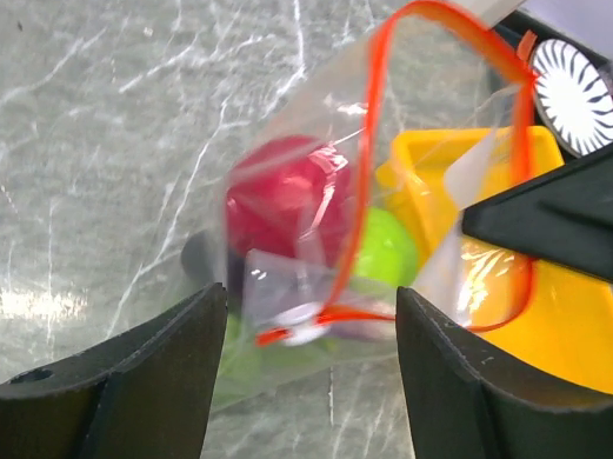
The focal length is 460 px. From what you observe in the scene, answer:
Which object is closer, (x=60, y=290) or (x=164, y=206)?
(x=60, y=290)

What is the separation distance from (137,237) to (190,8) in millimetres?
225

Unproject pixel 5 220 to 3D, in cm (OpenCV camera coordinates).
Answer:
(-20.2, -0.6, 31.6)

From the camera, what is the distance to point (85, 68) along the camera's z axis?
37.1 cm

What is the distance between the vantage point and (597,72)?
2.384 ft

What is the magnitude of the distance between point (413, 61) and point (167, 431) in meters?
0.541

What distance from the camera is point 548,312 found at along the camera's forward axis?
53.2 cm

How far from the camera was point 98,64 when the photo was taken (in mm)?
377

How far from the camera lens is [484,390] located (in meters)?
0.068

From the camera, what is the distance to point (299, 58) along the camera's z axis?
0.473 metres

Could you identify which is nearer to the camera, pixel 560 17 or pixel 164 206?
pixel 164 206

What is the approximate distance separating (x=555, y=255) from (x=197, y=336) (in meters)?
0.157

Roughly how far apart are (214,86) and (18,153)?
0.167 m

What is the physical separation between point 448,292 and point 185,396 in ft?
0.514

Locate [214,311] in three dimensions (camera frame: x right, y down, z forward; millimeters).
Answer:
(-26, 24, 134)

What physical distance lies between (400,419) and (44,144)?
365 mm

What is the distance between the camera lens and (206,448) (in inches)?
12.93

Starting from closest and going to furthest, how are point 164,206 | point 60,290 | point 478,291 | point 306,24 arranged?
point 478,291, point 60,290, point 164,206, point 306,24

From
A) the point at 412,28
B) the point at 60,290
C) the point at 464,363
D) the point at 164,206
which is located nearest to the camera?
the point at 464,363

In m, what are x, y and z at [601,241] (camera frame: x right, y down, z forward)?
(0.125, 0.005, 0.187)

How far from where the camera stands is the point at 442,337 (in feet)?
0.321

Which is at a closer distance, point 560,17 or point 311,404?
point 311,404

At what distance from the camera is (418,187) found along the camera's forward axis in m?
0.408
